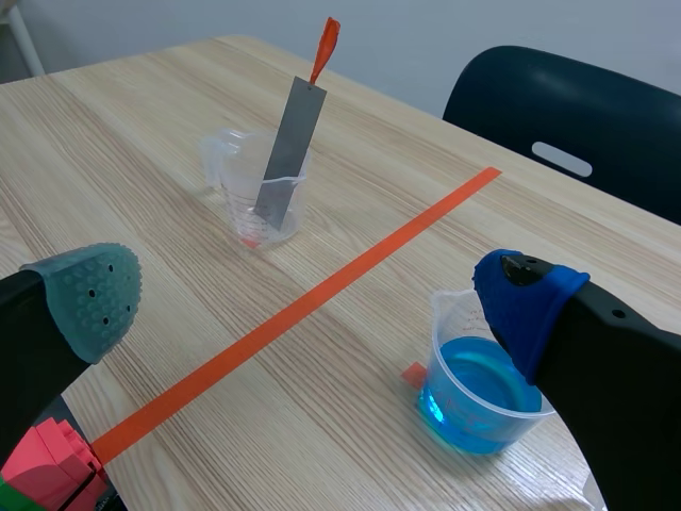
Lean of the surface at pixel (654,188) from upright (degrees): 9°
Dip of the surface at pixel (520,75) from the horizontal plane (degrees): 71°
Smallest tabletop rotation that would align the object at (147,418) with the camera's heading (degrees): 42°
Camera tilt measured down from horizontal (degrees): 45°
